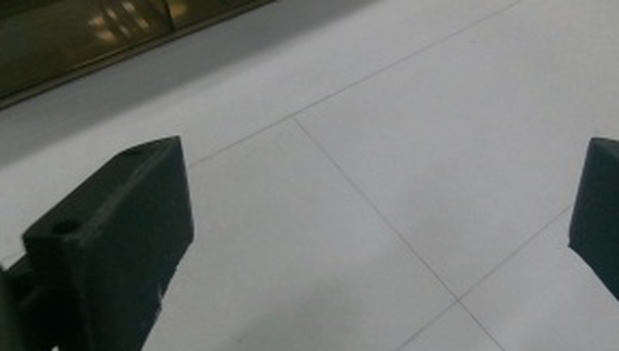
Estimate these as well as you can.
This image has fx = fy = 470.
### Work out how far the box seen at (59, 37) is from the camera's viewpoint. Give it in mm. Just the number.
177

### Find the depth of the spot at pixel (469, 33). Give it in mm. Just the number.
216

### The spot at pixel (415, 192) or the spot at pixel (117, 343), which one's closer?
spot at pixel (117, 343)

